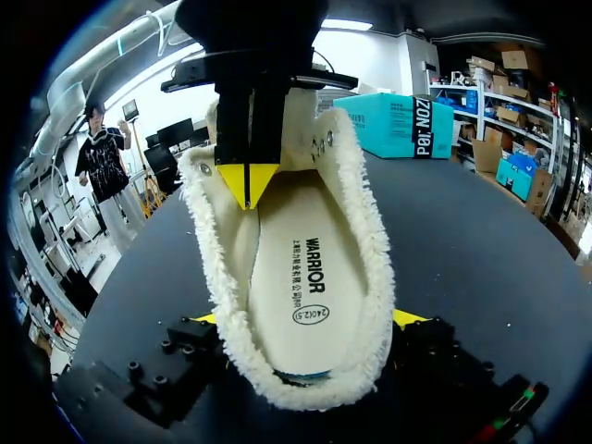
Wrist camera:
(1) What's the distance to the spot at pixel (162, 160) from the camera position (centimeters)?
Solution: 181.3
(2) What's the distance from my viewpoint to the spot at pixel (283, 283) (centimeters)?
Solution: 10.7
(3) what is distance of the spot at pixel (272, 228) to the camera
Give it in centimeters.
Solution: 14.3
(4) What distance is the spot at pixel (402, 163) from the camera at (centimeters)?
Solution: 34.7
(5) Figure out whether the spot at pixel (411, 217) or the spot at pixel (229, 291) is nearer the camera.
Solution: spot at pixel (229, 291)
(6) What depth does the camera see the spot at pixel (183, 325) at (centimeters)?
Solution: 7.0
